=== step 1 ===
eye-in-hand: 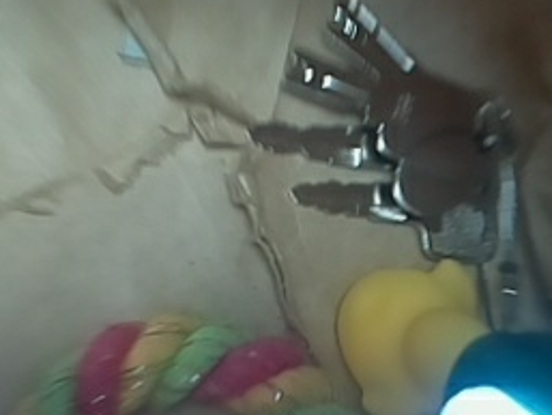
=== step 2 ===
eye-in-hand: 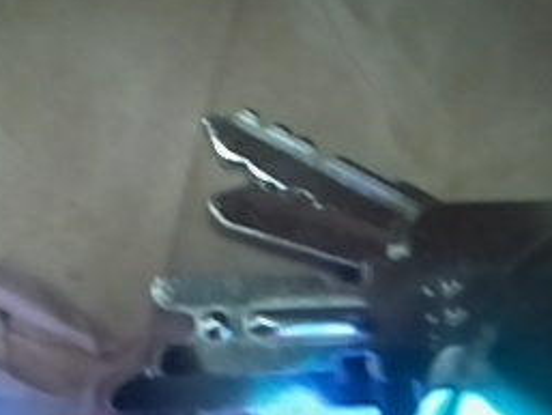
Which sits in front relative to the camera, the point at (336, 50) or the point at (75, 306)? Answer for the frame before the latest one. the point at (75, 306)
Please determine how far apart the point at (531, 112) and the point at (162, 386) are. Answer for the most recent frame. around 49 millimeters
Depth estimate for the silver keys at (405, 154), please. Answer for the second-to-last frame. around 175 millimeters
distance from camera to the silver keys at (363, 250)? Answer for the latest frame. around 79 millimeters
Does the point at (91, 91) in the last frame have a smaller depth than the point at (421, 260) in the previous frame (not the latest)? yes
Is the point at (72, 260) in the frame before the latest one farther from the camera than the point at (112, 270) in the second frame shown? yes
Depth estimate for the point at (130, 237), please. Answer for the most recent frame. around 72 millimeters
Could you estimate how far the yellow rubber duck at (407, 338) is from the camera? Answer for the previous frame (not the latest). around 155 millimeters
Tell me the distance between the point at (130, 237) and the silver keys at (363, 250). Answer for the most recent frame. around 25 millimeters
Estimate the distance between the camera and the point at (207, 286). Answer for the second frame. around 74 millimeters
